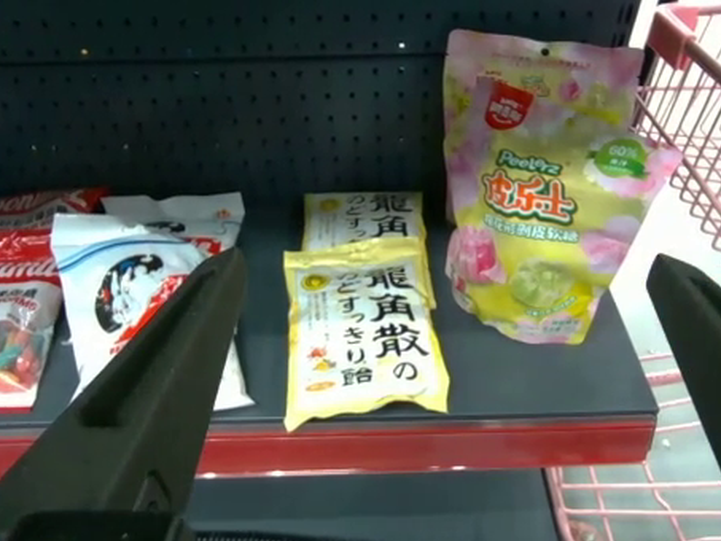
Width across the yellow candy bag, please.
11.6 cm

Camera-to-yellow candy bag range?
41.6 cm

Length of the straight line joining the yellow candy bag and the green-pink pouch?
18.0 cm

